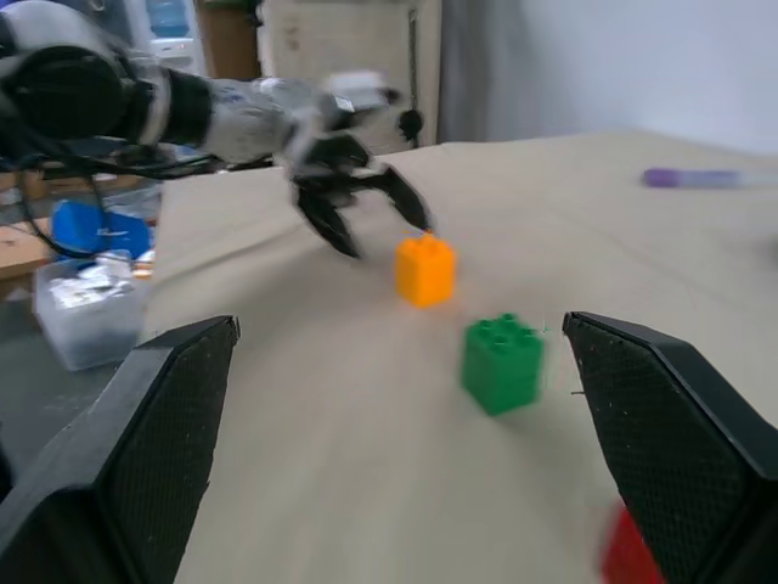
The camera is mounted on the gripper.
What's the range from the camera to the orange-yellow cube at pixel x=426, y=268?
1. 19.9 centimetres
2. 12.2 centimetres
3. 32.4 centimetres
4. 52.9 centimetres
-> 3
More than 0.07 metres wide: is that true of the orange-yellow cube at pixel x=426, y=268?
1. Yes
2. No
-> 2
